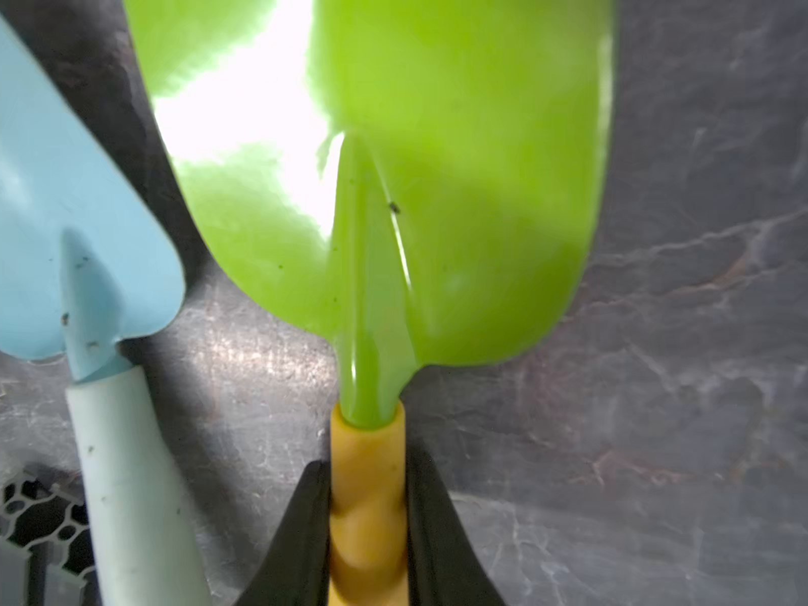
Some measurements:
Query: Straight-line distance, gripper fingertips to the blue trowel @ (20,210)? I need it in mm.
Result: 118
